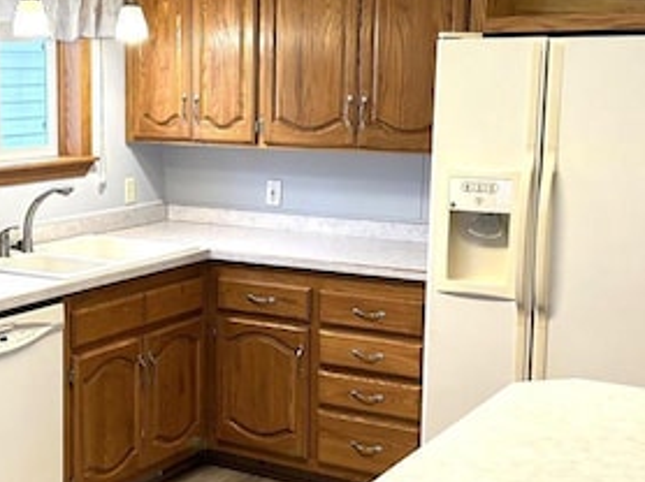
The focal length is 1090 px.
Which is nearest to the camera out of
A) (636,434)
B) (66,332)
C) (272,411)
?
(636,434)

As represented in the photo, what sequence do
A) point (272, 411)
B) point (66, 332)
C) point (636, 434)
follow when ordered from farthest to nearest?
point (272, 411), point (66, 332), point (636, 434)

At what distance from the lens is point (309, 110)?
4129 millimetres

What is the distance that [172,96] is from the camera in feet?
14.4

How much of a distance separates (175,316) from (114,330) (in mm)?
356

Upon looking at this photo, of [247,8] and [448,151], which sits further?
[247,8]

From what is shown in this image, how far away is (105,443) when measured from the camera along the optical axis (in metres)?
3.62

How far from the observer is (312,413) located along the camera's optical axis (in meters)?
4.00

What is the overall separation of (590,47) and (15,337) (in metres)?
1.89

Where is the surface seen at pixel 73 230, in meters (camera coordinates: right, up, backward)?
(-0.98, 0.04, -4.23)

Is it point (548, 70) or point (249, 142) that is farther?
point (249, 142)

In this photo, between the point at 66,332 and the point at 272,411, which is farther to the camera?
the point at 272,411

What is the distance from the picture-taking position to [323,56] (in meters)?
4.08

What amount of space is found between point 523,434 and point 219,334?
2.22 meters

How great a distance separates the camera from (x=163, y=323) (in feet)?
12.7

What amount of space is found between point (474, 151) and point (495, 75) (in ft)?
0.80

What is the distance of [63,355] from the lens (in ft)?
11.0

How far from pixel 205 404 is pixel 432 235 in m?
1.17

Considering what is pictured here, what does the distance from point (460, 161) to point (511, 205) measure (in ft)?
0.72

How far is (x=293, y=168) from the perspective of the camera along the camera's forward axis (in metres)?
4.52

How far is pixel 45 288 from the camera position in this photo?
3231 millimetres

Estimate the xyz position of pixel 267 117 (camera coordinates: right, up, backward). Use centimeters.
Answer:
(-21, 48, -421)

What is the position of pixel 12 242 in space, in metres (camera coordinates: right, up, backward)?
(-1.12, 0.00, -3.86)
